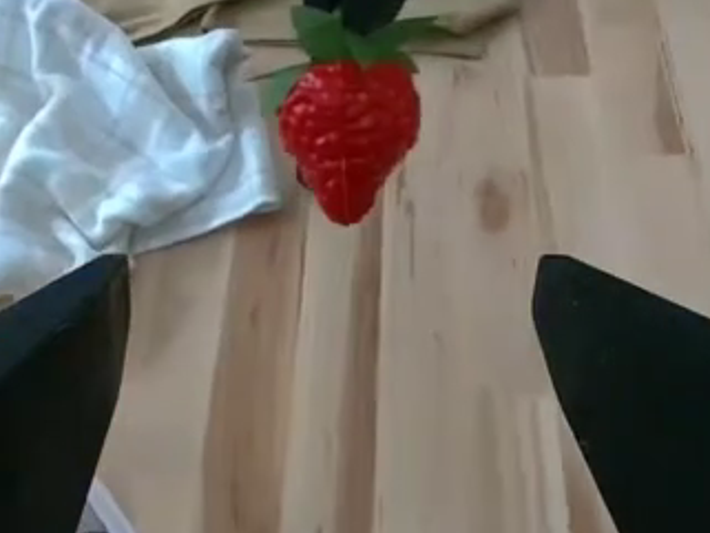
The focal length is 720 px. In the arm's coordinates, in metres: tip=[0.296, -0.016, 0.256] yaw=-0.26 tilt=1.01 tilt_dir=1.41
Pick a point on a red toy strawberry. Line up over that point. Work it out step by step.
Red toy strawberry: at (346, 96)
Going straight down, the gripper lands: below the image
Gap right in the image ≈ 0.001 m
Gap up in the image ≈ 0.059 m
Image right, in the arm's axes = (cos(yaw), sin(yaw)) = (cos(-0.26), sin(-0.26)) = (0.966, -0.257)
Image up, in the arm's axes = (-sin(yaw), cos(yaw)) = (0.257, 0.966)
Move = gap right × image right + gap up × image up = 0.001 × (0.966, -0.257) + 0.059 × (0.257, 0.966) = (0.016, 0.057) m
New position = tip + move = (0.296, -0.016) + (0.016, 0.057) = (0.312, 0.041) m
Distance to move = √(0.016² + 0.057²) = 0.059 m
Already lined up (within 0.02 m)? 0.059 ≥ 0.02, so no
